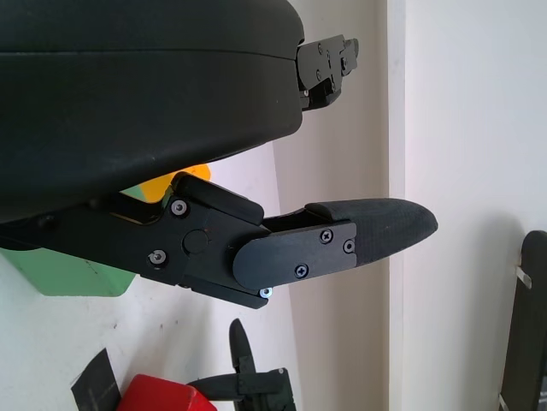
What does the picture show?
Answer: A black robotic gripper is seen close up over a white surface with green, yellow-orange and red objects, and another black mechanical part is near the bottom.
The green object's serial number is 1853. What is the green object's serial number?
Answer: The green object's serial number is 1853.
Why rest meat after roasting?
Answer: So it keeps its juices.
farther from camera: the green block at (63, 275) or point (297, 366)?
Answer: point (297, 366)
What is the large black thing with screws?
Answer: It is a jointed mechanical finger of a robot gripper.
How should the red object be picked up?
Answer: Gently, avoiding the black parts beside it.
